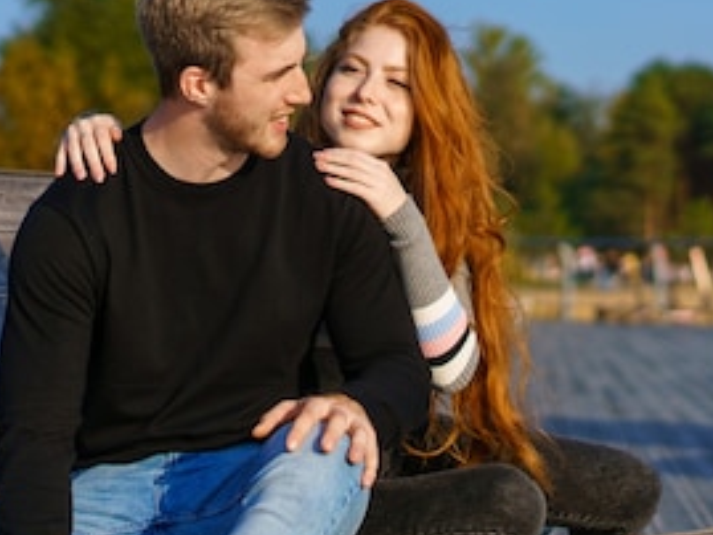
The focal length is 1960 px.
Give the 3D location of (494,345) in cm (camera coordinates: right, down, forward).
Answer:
(26, 15, 372)

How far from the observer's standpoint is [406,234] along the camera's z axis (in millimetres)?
3449

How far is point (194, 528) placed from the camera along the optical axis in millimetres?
3147

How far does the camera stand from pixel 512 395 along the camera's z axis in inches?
148

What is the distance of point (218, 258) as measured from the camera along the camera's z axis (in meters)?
3.24

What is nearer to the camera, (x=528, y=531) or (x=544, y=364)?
(x=528, y=531)

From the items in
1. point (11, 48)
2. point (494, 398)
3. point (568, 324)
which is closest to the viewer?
point (494, 398)

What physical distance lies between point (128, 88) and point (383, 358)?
6476 cm

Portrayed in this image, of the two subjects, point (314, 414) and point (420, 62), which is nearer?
point (314, 414)

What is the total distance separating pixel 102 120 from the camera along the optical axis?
3.27 meters

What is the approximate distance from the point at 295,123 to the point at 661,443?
20.1 feet

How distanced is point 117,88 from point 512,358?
207ft

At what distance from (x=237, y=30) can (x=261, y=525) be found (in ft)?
2.59

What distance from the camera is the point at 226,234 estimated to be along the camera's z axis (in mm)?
3242

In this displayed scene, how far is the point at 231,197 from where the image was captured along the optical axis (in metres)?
3.26

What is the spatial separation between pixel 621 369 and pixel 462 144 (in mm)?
13351

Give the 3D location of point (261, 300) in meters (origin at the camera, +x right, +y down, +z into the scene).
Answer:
(-0.16, 0.05, 3.25)

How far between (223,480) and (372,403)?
0.89 ft

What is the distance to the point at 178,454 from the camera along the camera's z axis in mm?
3249

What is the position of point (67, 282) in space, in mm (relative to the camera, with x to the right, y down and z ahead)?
(-461, 23, 3108)

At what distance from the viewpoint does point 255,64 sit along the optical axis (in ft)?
10.3

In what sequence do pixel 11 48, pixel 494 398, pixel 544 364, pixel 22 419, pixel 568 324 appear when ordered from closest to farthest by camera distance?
pixel 22 419 → pixel 494 398 → pixel 544 364 → pixel 568 324 → pixel 11 48
